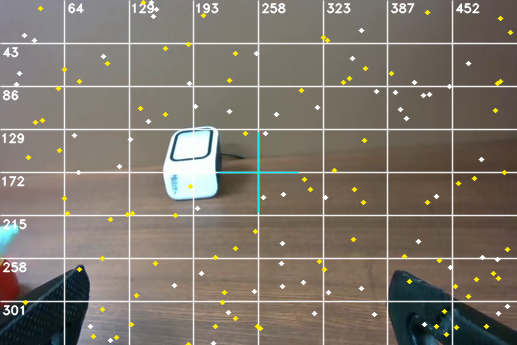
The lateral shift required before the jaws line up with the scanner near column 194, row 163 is 75 mm left.
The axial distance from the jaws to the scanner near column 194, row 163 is 391 mm.
